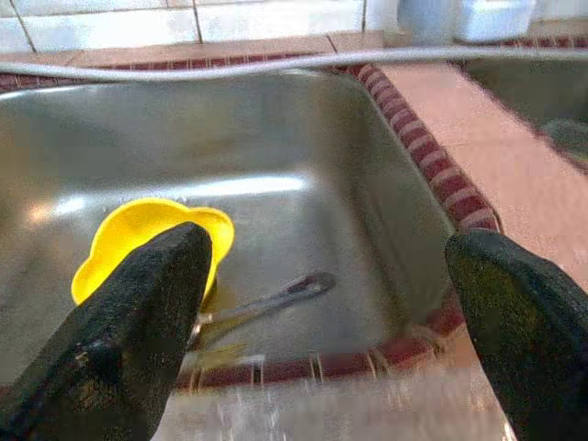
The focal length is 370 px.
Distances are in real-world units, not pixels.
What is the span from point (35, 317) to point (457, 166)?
1.203 feet

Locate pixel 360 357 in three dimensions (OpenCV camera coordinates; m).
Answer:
(0.022, 0.046, 0.119)

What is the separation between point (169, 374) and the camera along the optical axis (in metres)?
0.076

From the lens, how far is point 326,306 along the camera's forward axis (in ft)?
1.069

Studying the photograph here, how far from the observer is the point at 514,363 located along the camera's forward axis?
0.238 feet

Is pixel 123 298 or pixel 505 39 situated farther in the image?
pixel 505 39

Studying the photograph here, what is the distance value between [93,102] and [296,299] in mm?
283

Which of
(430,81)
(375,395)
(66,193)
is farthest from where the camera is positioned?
(66,193)

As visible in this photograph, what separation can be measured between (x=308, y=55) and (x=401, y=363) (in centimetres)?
32.9

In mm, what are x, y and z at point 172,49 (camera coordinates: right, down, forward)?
(-135, -186, 408)

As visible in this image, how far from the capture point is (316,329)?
31.2 centimetres

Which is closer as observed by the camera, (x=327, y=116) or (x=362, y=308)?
(x=362, y=308)

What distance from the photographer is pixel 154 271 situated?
72 millimetres

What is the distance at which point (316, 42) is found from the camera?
40.3 centimetres

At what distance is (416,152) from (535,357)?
184 millimetres

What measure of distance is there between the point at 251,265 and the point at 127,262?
296mm

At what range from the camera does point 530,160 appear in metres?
0.212

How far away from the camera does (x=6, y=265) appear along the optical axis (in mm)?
360

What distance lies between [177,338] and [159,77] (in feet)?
1.108

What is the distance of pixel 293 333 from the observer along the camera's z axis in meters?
0.311

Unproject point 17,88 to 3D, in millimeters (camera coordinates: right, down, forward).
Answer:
(-270, -125, 358)

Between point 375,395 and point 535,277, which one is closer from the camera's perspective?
point 535,277

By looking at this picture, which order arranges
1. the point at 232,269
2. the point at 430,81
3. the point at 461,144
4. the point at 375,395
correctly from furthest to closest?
the point at 232,269
the point at 430,81
the point at 461,144
the point at 375,395
